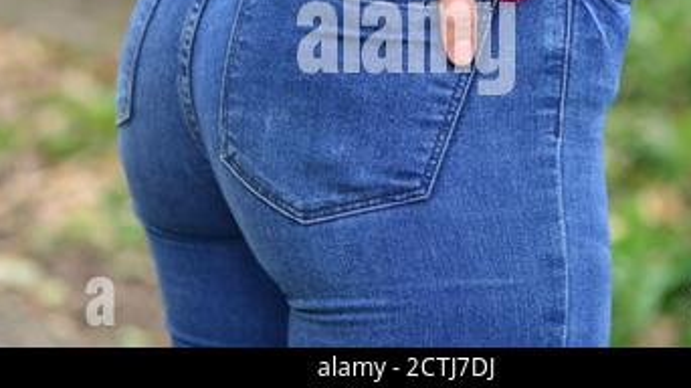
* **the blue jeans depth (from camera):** 1.36 m
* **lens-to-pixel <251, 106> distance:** 1.38 m
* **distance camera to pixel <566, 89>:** 1.37 m
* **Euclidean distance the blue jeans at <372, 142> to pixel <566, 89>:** 0.13 m
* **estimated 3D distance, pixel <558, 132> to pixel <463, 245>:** 0.09 m
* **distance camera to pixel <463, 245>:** 1.36 m
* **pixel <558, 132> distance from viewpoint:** 1.37 m
